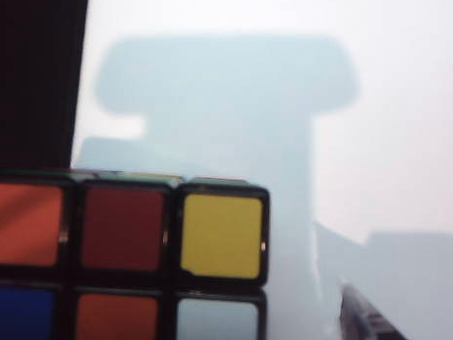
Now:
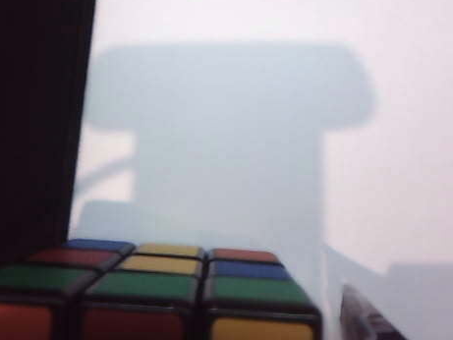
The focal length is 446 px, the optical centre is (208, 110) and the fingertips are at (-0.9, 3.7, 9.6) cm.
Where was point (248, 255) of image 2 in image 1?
[224, 180]
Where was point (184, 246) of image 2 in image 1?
[170, 173]
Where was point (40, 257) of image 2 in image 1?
[50, 169]
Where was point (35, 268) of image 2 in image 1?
[46, 172]
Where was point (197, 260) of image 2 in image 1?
[179, 178]
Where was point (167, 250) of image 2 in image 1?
[155, 173]
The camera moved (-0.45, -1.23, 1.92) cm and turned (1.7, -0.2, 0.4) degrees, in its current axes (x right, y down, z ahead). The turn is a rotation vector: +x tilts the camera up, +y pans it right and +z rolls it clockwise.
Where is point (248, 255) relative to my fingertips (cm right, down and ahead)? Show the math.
Match in image 1: (224, 180)
Lens distortion: small
With the camera's turn undone = (224, 180) rotated by (-1.7, 0.2, -0.4) degrees = (226, 194)
Parallax in y = 194 - 255 = -61 px
Pixels from centre = 194 - 110 = 84 px
Depth = (focal length * move down - pixels from centre * move ahead) / parallax = (446 * (-1.23) - 84 * 1.92) / (-61) = (-548.58 - 161.28) / (-61) = -709.86 / (-61) = 11.6 cm
Right of the camera = (x - centre x) * depth / focal length = (248 - 208) * 11.6 / 446 = 1.0 cm
Down from the camera = (y - centre y) * depth / focal length = (255 - 110) * 11.6 / 446 = 3.8 cm
Offset = (right, down, depth) - fingertips = (1.0, 3.8, 11.6) - (-0.9, 3.7, 9.6) = (1.9, 0.1, 2.0) cm
Is that point where the fingertips would close? no
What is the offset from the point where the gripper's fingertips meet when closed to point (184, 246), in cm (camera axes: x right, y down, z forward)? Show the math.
Match in image 1: (170, 173)
Lens distortion: small
With the camera's turn undone = (170, 173) rotated by (-1.7, 0.2, -0.4) degrees = (172, 187)
Parallax in y = 187 - 246 = -59 px
Pixels from centre = 187 - 110 = 77 px
Depth = (focal length * move down - pixels from centre * move ahead) / parallax = (446 * (-1.23) - 77 * 1.92) / (-59) = (-548.58 - 147.84) / (-59) = -696.42 / (-59) = 11.8 cm
Right of the camera = (x - centre x) * depth / focal length = (184 - 208) * 11.8 / 446 = -0.6 cm
Down from the camera = (y - centre y) * depth / focal length = (246 - 110) * 11.8 / 446 = 3.6 cm
Offset = (right, down, depth) - fingertips = (-0.6, 3.6, 11.8) - (-0.9, 3.7, 9.6) = (0.3, -0.1, 2.2) cm
Is that point where the fingertips would close? no
